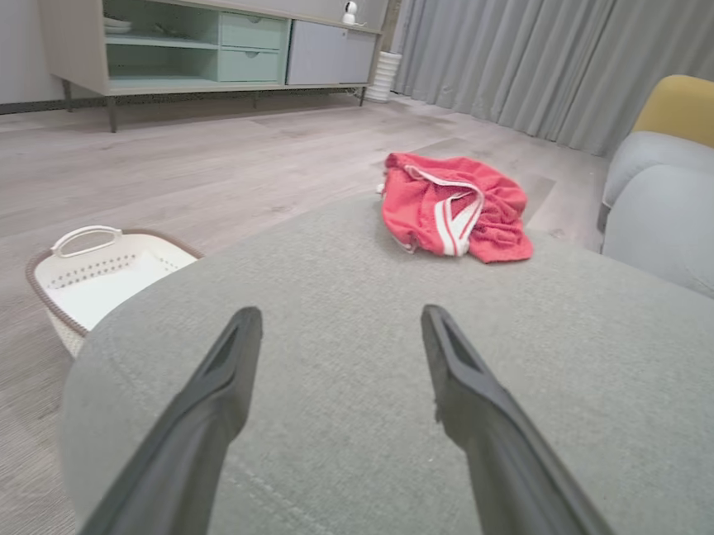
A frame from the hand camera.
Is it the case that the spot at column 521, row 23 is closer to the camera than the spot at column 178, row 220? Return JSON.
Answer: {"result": false}
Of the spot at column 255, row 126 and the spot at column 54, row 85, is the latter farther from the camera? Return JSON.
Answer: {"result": false}
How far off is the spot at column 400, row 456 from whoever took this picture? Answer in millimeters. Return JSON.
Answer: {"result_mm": 218}
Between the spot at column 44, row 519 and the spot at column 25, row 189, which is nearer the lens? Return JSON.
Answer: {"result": "spot at column 44, row 519"}
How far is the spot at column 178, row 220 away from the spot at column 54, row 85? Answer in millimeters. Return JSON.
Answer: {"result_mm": 1122}
